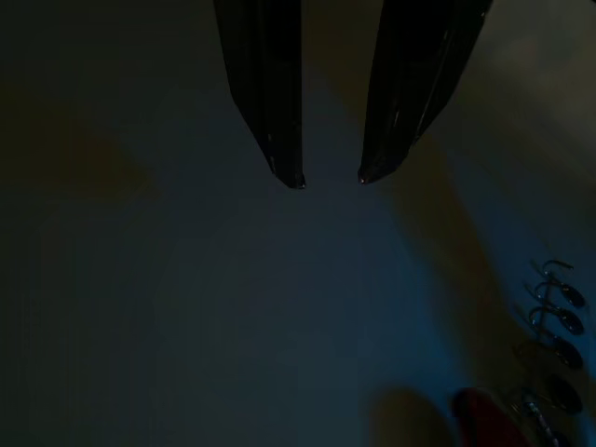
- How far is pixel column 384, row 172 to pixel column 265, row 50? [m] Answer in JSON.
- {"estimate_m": 0.046}
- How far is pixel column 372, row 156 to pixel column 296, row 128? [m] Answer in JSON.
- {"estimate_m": 0.022}
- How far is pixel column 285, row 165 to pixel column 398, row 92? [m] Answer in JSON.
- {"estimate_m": 0.035}
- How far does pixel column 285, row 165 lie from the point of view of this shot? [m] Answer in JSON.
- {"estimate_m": 0.097}
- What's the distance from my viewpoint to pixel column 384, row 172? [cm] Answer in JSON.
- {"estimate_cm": 9.9}
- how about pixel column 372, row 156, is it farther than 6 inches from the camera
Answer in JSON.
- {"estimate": false}
